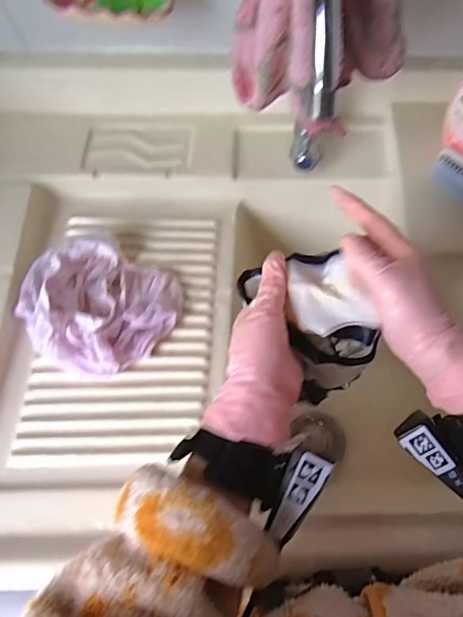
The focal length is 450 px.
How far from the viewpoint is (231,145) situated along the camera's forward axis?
1.992 ft

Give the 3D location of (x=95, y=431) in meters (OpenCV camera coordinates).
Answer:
(-0.139, 0.131, 0.482)

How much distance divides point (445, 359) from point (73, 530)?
0.37 m

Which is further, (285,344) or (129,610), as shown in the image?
(285,344)

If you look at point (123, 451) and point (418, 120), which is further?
point (418, 120)

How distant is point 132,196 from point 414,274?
0.39 meters

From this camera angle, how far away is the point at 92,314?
51.6cm

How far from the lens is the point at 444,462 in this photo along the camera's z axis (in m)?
0.31

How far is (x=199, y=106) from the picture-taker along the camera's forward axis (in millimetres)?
630

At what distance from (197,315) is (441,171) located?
332mm

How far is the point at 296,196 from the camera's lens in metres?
0.59

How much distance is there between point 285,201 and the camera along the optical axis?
600 millimetres

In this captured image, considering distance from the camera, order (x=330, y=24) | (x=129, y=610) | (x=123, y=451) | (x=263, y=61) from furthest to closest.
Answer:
(x=123, y=451), (x=263, y=61), (x=330, y=24), (x=129, y=610)

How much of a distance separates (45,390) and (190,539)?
11.59 inches

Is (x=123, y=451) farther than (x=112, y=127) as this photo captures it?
No

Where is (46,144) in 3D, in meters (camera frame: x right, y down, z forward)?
(-0.251, -0.225, 0.679)

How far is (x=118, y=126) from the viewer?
643 mm

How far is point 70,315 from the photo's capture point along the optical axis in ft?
1.65

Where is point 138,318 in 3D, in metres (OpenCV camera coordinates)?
(-0.097, 0.014, 0.500)

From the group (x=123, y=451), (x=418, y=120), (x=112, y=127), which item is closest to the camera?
(x=123, y=451)

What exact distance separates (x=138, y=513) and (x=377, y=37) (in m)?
0.40

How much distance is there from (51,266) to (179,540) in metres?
0.36

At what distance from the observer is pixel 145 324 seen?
1.646 ft
